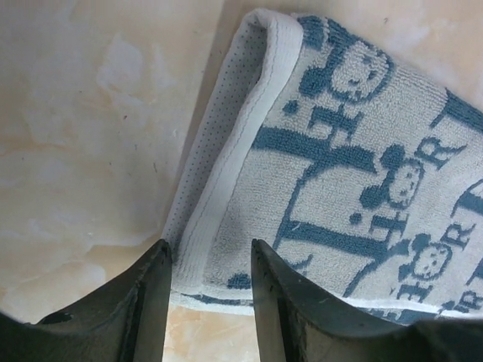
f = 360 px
The cloth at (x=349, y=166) is located 7.3 centimeters from the end effector's fingertips.
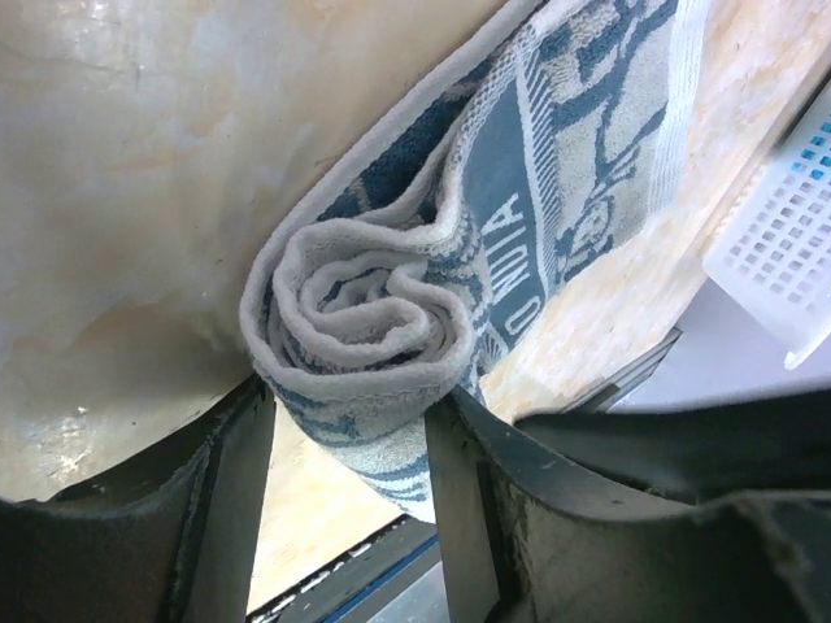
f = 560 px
The cloth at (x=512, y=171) is located 7.2 centimeters from the end effector's fingertips.
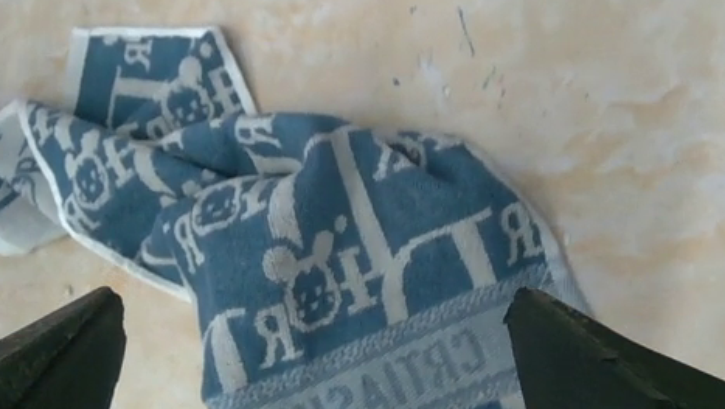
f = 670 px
The cloth at (x=350, y=243) is located 12.0 centimeters from the end effector's fingertips.
